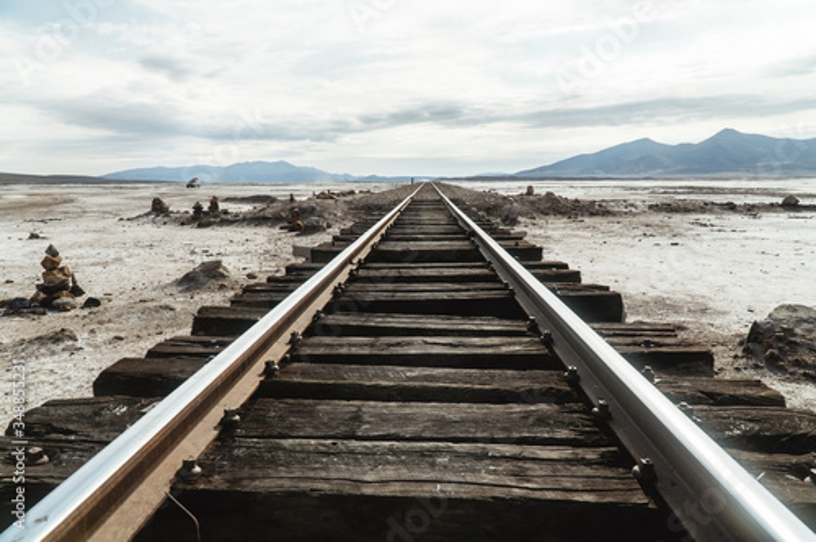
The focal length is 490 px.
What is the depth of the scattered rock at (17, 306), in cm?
585.9
